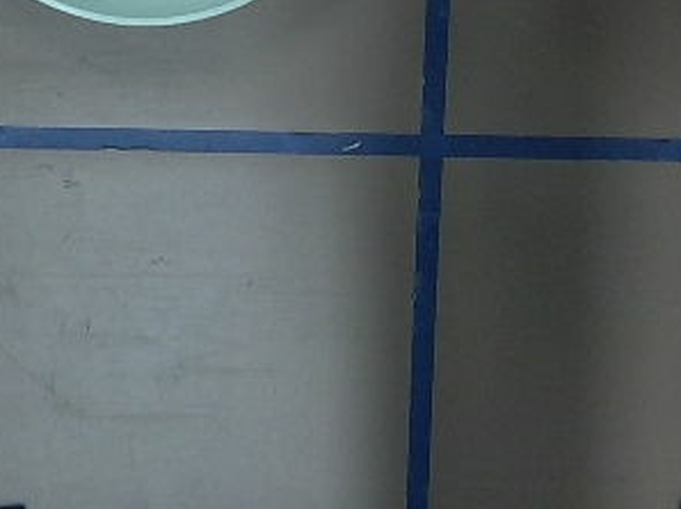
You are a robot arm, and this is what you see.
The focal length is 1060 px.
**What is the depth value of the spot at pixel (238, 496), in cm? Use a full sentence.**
The distance between the lens and the spot at pixel (238, 496) is 50.3 cm.

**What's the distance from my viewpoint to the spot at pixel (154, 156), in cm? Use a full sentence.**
The spot at pixel (154, 156) has a depth from the camera of 46.1 cm.

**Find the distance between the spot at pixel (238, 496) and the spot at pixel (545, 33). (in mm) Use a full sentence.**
The spot at pixel (545, 33) lies at a distance from the spot at pixel (238, 496) of about 252 mm.

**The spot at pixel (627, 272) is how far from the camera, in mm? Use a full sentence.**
The distance from the camera to the spot at pixel (627, 272) is 480 mm.

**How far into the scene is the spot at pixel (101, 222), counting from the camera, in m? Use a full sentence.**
The camera sees the spot at pixel (101, 222) at a depth of 0.468 m.

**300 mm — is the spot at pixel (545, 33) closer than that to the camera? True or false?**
False

